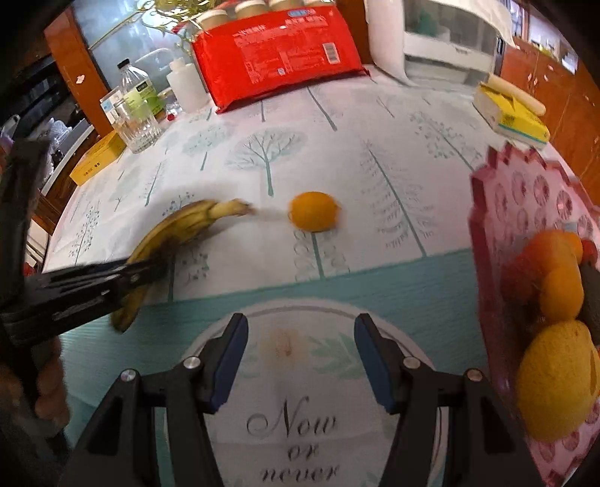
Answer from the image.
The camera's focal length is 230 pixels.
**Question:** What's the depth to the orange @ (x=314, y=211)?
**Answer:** ~160 mm

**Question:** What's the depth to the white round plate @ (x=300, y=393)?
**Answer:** ~125 mm

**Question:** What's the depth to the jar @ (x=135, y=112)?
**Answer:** ~276 mm

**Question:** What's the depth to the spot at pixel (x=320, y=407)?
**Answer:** ~119 mm

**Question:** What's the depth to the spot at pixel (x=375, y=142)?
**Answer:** ~222 mm

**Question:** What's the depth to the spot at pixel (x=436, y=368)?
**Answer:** ~118 mm

